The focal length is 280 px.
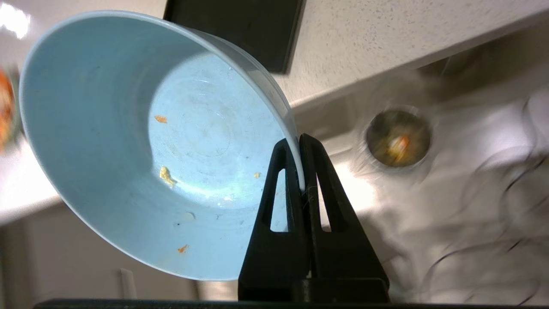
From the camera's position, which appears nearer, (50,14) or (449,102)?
(50,14)

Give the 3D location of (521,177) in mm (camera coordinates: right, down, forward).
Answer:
(848, 76, 948)

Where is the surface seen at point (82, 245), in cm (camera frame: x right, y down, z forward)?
(-66.9, 31.2, 94.5)

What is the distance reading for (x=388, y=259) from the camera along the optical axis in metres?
1.089

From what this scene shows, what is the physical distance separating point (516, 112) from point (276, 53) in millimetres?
1010

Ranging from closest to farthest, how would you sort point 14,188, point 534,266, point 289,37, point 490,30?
1. point 490,30
2. point 289,37
3. point 14,188
4. point 534,266

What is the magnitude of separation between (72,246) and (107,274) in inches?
6.57

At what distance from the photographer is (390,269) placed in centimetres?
108.1

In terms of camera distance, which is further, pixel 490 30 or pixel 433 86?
pixel 433 86

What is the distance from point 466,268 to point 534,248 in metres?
0.213

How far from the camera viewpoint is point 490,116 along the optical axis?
99.7 cm

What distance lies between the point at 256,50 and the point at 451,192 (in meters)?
0.961

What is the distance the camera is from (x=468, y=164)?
3.318ft

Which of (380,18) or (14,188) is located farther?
(14,188)

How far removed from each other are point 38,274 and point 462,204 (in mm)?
1418

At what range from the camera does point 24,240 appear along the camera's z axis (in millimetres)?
806

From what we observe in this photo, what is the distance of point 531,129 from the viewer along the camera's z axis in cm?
94.8

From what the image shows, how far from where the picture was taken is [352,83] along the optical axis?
0.363 m

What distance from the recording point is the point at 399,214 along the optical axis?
108.9cm

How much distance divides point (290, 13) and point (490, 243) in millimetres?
1062

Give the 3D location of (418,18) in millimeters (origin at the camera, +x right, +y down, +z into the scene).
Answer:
(175, -168, 339)

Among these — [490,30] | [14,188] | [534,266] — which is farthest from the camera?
[534,266]

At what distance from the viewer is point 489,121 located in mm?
997
